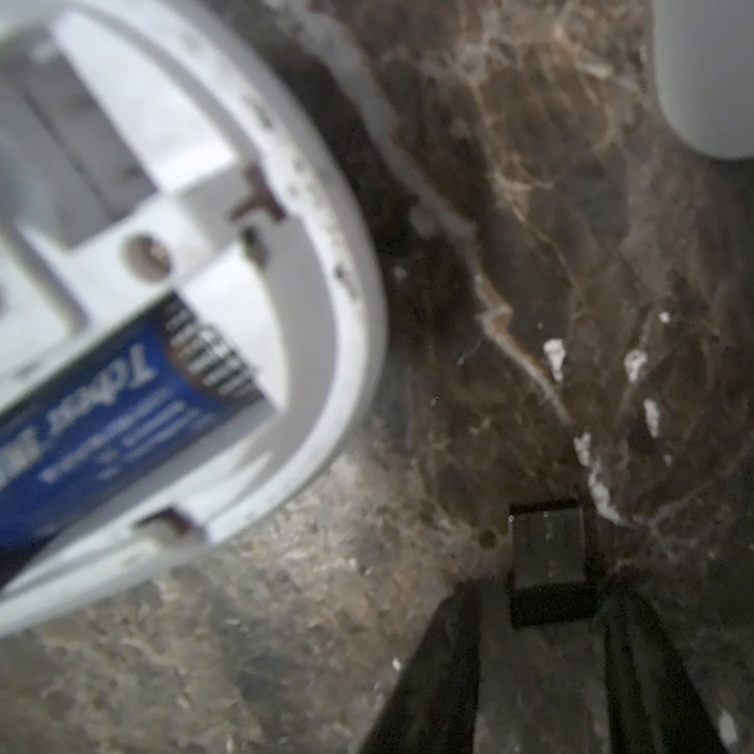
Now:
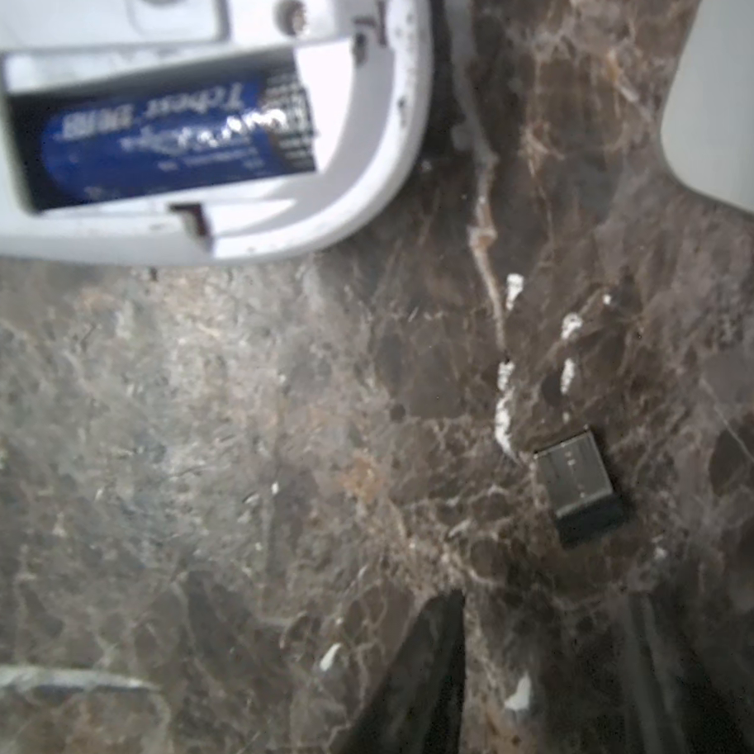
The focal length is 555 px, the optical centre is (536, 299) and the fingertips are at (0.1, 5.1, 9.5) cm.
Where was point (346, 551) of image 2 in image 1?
[495, 687]
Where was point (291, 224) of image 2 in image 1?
[280, 469]
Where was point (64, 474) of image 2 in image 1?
[186, 745]
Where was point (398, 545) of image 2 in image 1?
[545, 658]
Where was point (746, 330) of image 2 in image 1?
out of view
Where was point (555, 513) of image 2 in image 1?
[694, 555]
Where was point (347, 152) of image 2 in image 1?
[302, 369]
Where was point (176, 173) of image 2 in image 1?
[122, 473]
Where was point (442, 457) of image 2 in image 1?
[552, 558]
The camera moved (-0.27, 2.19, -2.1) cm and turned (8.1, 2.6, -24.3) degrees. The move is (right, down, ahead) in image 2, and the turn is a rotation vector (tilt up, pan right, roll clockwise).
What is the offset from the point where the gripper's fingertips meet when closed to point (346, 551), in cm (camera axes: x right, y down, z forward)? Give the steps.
Same point in image 1: (495, 687)
Lens distortion: small
With the camera's turn undone = (495, 687) rotated by (-8.1, -2.6, 24.3) degrees = (270, 754)
Disparity in y = 754 - 551 = 203 px
Pixels from centre = 754 - 299 = 455 px
Depth = (focal length * move down - pixels from centre * move ahead) / disparity = (555 * 2.19 - 455 * (-2.1)) / 203 = (1215.45 - (-955.5)) / 203 = 2170.95 / 203 = 10.7 cm
Right of the camera: about -3.7 cm
Down from the camera: about 4.5 cm
Offset = (right, down, depth) - fingertips = (-3.7, 4.5, 10.7) - (0.1, 5.1, 9.5) = (-3.8, -0.6, 1.2) cm
Between the fingers? maybe
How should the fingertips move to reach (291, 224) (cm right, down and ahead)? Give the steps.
Same point in image 1: (280, 469)
Lens distortion: small
With the camera's turn undone = (280, 469) rotated by (-8.1, -2.6, 24.3) degrees = (170, 425)
Disparity in y = 425 - 224 = 201 px
Pixels from centre = 425 - 299 = 126 px
Depth = (focal length * move down - pixels from centre * move ahead) / disparity = (555 * 2.19 - 126 * (-2.1)) / 201 = (1215.45 - (-264.6)) / 201 = 1480.05 / 201 = 7.4 cm
Right of the camera = (x - centre x) * depth / focal length = (291 - 536) * 7.4 / 555 = -3.3 cm
Down from the camera = (y - centre y) * depth / focal length = (224 - 299) * 7.4 / 555 = -1.0 cm
Offset = (right, down, depth) - fingertips = (-3.3, -1.0, 7.4) - (0.1, 5.1, 9.5) = (-3.4, -6.1, -2.1) cm
Between the fingers? no
